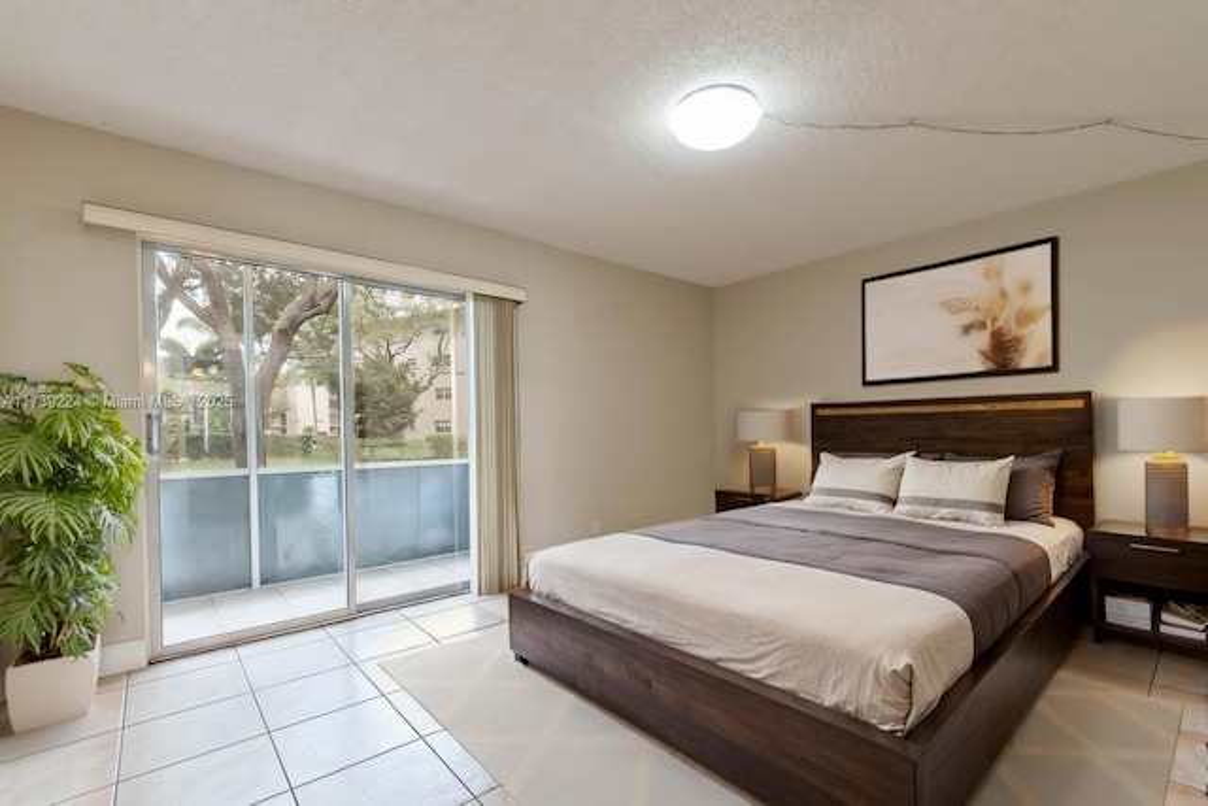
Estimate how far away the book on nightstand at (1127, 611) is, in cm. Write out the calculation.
Opposite edges: (1103, 607), (1151, 615)
Actual size ≈ 25.1 cm
Apparent size = √((1151 - 1103)² + (615 - 607)²) = 49 px
Focal length ≈ 530 px
Depth = focal length · actual size / apparent size = 530 · 25.1 / 49 = 271.5 cm
